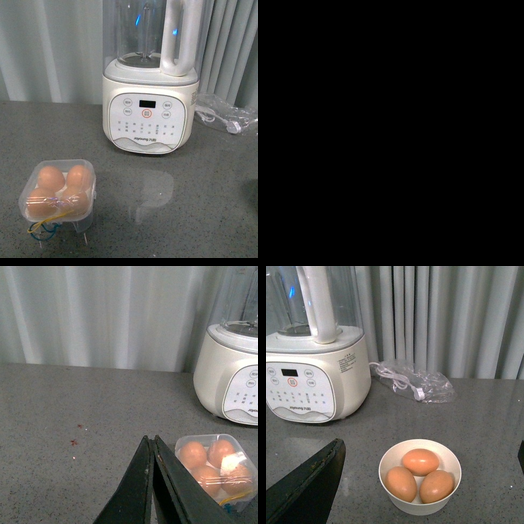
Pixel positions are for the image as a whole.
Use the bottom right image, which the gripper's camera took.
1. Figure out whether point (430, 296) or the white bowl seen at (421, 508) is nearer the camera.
I'd say the white bowl seen at (421, 508).
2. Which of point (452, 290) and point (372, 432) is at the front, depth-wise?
Point (372, 432), I think.
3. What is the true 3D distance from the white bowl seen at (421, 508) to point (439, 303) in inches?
Just about 19.3 in.
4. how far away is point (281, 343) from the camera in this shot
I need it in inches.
16.3 in, roughly.
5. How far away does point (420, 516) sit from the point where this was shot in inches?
11.4 in, roughly.
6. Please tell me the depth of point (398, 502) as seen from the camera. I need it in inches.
10.8 in or so.
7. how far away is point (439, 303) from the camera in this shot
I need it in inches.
Maybe 21.9 in.
